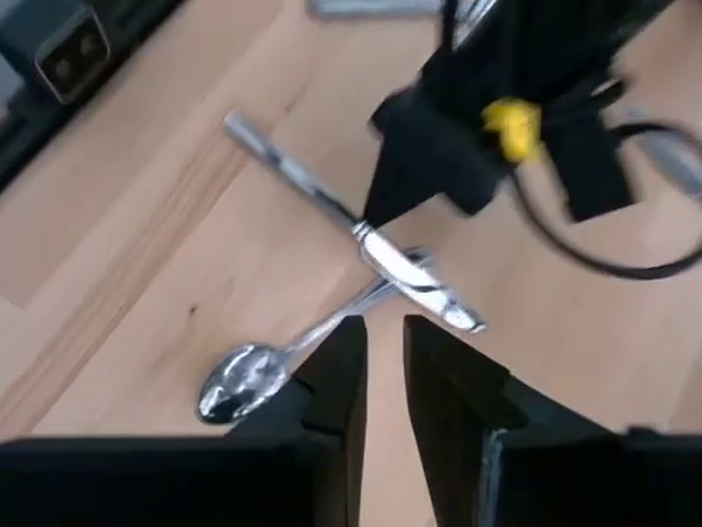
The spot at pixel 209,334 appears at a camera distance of 11.3 inches.
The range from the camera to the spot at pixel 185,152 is 11.6 inches.
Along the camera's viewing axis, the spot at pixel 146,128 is 11.4 inches out.
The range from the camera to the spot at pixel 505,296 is 13.7 inches.
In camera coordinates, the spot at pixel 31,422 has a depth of 10.0 inches.
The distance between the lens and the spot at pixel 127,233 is 11.0 inches.
